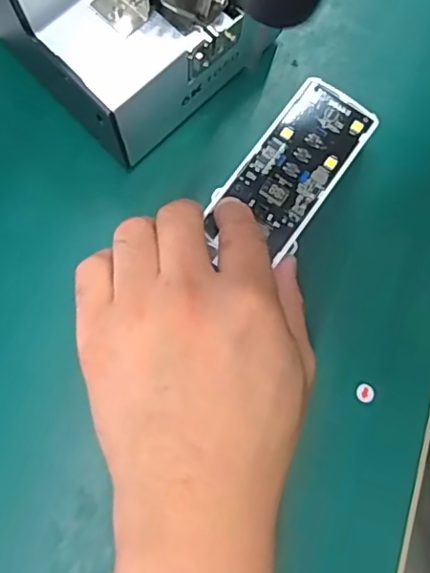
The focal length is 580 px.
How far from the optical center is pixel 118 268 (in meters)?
0.23

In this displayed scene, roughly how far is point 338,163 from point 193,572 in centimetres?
18.5

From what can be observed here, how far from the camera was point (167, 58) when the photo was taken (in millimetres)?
244

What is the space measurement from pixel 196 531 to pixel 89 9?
21.0 cm

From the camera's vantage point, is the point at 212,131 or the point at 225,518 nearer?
the point at 225,518

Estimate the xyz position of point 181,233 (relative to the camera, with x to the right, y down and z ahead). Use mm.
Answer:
(-14, -24, 238)

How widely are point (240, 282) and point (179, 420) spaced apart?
52mm

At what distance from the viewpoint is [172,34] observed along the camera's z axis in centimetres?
24.3

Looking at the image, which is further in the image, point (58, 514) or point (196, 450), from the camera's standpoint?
point (58, 514)

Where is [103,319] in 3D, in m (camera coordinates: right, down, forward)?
(-0.042, 0.010, 0.228)

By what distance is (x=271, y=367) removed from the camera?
21.9 centimetres

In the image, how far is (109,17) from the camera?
0.24m

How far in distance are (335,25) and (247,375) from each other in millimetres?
228

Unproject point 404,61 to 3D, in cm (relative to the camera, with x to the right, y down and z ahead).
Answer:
(11.7, -13.8, 33.2)

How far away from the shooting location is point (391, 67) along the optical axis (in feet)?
1.09

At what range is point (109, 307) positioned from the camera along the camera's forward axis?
228 millimetres

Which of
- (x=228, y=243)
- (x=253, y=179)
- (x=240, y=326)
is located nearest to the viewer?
(x=240, y=326)

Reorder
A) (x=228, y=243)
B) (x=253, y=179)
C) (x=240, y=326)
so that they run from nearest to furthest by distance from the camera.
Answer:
1. (x=240, y=326)
2. (x=228, y=243)
3. (x=253, y=179)

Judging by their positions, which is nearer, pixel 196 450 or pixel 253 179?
pixel 196 450

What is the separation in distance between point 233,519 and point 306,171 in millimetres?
159

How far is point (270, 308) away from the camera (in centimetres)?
21.9

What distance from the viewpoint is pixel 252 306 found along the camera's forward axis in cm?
21.6
